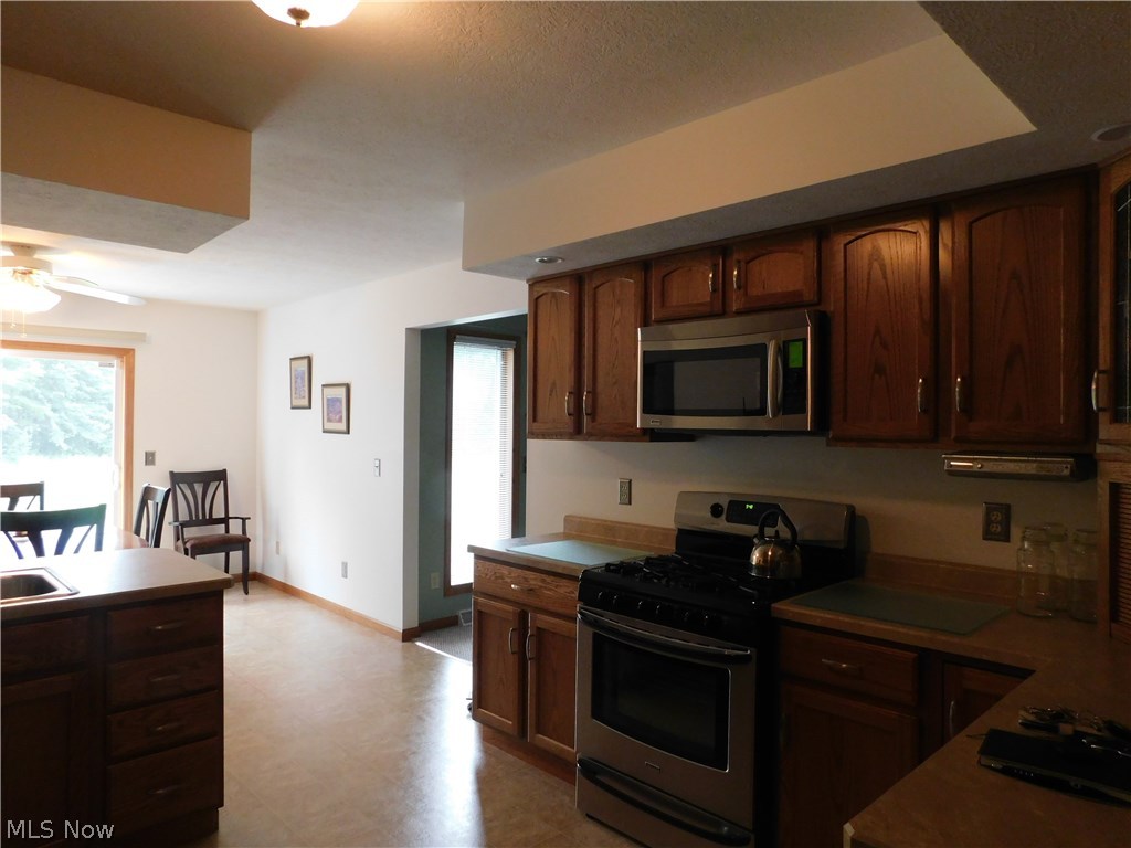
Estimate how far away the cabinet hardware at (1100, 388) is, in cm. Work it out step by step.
Opposite edges: (1100, 369), (1100, 412)
Real size ≈ 11.1 cm
Size in the image = 412 - 369 = 43 px
Focal length ≈ 750 px
Depth = focal length * real size / size in the image = 750 * 11.1 / 43 = 193.6 cm
